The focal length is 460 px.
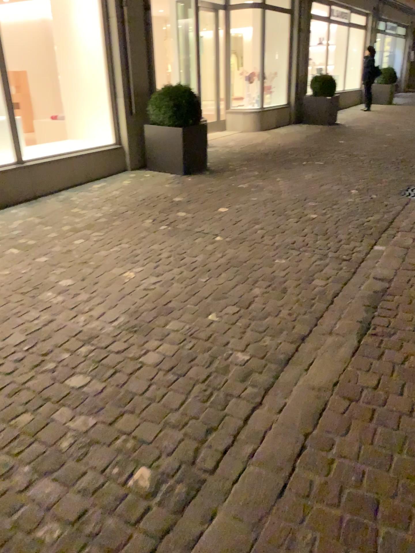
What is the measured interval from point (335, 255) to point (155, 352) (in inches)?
69.4

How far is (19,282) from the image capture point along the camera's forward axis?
309cm

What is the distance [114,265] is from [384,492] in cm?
233

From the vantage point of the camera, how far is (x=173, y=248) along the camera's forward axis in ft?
11.9

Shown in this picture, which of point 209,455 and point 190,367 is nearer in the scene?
point 209,455

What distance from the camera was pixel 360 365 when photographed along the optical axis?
7.21 feet

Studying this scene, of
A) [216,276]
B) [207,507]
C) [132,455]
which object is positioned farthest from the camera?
[216,276]

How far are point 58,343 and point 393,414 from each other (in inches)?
64.7

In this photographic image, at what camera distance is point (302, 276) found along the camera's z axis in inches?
124

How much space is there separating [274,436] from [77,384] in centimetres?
92

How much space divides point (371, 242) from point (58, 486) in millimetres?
2983

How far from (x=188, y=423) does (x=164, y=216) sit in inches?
110

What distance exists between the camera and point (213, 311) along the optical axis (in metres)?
2.72

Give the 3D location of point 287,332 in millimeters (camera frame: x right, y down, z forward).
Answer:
(439, 338, 2498)

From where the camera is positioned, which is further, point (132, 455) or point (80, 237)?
point (80, 237)

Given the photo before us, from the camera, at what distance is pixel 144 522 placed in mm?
1470

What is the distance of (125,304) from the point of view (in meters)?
2.80

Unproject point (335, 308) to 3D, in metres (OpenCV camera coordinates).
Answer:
(0.76, 0.23, 2.72)

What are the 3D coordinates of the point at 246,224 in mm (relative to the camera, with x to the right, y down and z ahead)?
(358, -412, 4137)

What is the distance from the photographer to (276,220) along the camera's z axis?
4.23m

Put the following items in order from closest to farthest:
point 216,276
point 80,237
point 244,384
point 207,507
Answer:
point 207,507 → point 244,384 → point 216,276 → point 80,237

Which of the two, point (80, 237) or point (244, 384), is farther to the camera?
point (80, 237)

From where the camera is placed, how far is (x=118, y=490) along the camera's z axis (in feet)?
5.19
